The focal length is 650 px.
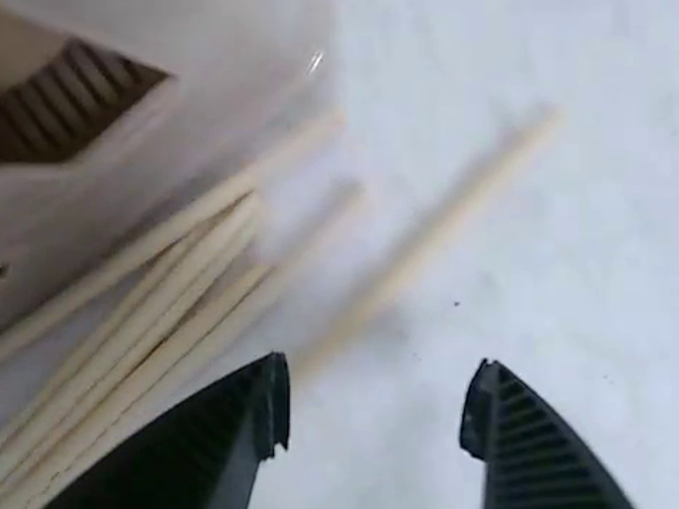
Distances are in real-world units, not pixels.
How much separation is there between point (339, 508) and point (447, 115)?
10.5 cm

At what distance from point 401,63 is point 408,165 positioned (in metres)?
0.023

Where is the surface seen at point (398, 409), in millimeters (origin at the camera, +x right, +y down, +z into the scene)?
(15, 39, 164)

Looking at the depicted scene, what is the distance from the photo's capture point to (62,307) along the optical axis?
15.6 cm

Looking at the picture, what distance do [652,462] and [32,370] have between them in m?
0.155

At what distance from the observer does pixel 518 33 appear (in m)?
0.145

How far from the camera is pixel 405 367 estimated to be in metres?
0.161

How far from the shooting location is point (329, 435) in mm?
168

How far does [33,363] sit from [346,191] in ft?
0.293

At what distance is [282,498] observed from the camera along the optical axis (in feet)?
0.568

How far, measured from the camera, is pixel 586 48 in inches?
5.68

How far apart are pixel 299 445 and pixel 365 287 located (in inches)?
1.82

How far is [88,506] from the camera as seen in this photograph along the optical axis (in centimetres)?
8.5

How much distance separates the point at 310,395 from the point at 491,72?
89 mm

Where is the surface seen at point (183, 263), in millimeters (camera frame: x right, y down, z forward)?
(-37, 2, 151)

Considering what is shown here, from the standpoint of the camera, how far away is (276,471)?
0.563ft

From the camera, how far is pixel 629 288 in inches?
6.06

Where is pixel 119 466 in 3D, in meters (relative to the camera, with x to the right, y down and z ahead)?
(-0.032, 0.031, 0.093)
